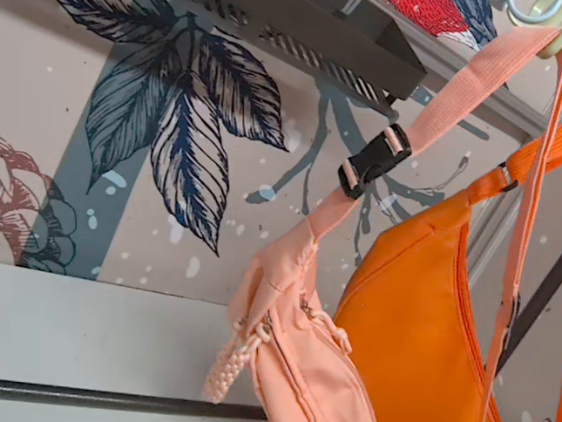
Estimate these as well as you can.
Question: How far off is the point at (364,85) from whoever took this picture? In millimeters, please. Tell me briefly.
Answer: 589 mm or so.

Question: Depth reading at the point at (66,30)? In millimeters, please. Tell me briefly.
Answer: It's about 624 mm away.

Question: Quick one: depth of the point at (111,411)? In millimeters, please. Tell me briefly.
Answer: The depth is 575 mm.

